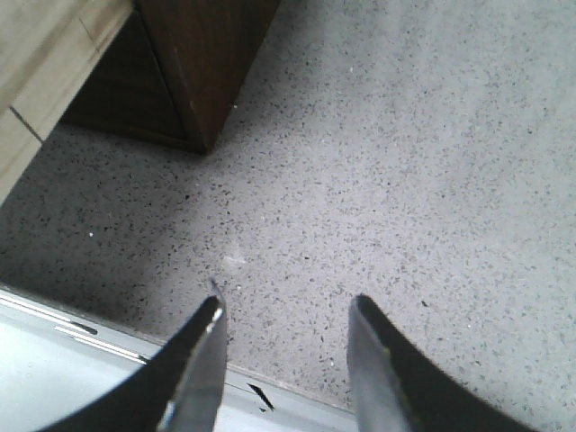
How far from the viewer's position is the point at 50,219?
28.8cm

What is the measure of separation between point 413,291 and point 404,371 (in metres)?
0.188

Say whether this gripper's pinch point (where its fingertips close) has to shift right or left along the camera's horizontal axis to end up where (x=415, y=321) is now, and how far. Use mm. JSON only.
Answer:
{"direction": "right", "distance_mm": 69}

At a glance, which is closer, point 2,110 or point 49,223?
point 2,110

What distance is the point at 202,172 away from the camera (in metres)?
0.302

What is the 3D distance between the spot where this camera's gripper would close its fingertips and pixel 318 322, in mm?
138

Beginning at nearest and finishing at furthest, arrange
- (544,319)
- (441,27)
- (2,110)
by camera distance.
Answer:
(2,110) < (544,319) < (441,27)

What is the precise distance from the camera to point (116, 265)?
0.890 ft

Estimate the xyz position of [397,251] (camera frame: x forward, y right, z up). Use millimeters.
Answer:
(270, 65, -28)

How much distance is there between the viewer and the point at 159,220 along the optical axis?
0.936 ft

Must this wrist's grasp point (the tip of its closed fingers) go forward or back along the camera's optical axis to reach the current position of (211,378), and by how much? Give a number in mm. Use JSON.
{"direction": "back", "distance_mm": 19}

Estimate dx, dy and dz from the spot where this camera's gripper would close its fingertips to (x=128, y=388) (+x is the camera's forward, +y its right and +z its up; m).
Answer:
(-0.040, -0.029, 0.000)

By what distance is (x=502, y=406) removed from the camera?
0.227 meters

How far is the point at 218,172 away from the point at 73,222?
0.321 feet

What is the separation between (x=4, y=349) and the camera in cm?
24.9

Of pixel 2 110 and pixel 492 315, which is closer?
pixel 2 110

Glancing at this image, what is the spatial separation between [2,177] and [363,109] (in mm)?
235

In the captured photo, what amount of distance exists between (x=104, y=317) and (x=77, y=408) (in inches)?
1.89

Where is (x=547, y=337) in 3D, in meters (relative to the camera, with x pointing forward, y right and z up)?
(0.243, 0.140, -0.071)

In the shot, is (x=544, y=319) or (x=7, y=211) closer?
(x=544, y=319)

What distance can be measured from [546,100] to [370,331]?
11.82 inches

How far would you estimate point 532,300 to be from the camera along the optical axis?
25.2 cm

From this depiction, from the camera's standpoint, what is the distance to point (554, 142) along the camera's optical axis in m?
0.302

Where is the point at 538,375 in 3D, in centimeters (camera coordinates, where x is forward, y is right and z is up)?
(23.4, 13.0, -8.9)

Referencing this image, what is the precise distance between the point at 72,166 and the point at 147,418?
28.0 centimetres

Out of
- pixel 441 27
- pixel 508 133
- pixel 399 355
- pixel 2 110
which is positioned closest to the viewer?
pixel 399 355

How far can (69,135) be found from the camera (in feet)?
1.051
